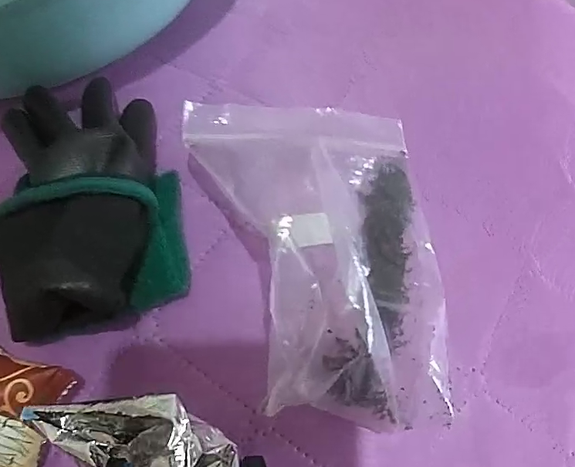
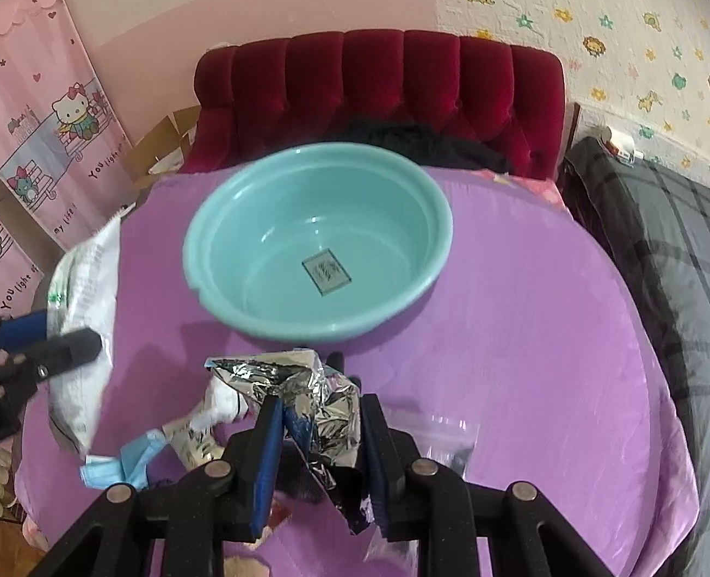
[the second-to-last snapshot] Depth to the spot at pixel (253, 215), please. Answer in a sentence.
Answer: Seen from the camera, the spot at pixel (253, 215) lies at a depth of 0.197 metres.
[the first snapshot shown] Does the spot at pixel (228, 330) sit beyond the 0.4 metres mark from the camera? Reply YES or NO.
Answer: NO
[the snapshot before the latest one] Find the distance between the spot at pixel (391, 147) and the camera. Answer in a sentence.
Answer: Looking through the camera, the spot at pixel (391, 147) is about 0.216 metres away.
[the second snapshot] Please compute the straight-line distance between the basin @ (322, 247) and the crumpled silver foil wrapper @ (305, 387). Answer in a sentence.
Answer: Between the basin @ (322, 247) and the crumpled silver foil wrapper @ (305, 387), the distance is 0.319 metres.
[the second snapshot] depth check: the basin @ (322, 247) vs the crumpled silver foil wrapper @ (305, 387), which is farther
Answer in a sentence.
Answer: Of the two, the basin @ (322, 247) and the crumpled silver foil wrapper @ (305, 387), the farther is the basin.
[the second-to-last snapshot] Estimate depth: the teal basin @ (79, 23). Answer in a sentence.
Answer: From the lens, the teal basin @ (79, 23) is about 0.200 metres away.
